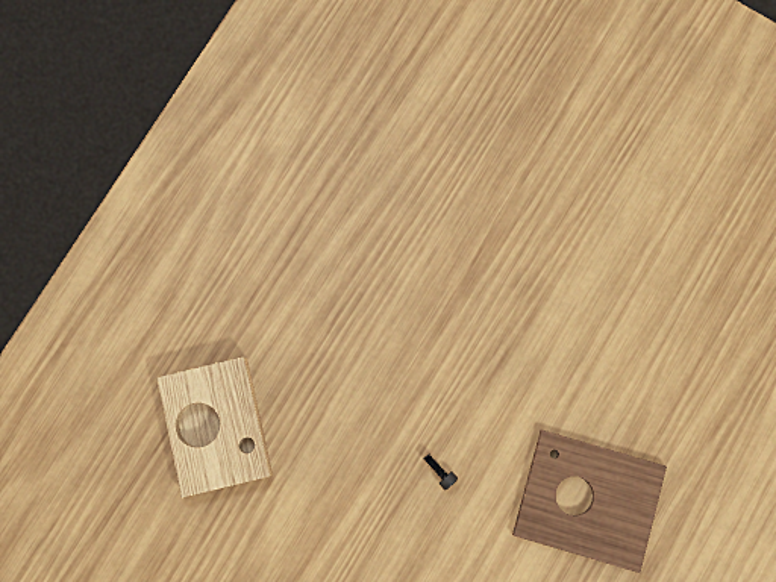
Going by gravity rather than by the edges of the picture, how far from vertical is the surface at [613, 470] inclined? 90 deg
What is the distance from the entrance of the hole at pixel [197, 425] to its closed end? 1.9 cm
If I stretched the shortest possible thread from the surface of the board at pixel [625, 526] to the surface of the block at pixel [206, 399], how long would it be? 20.4 cm
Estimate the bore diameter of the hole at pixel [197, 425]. 3.7 cm
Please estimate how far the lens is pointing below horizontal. 82 deg
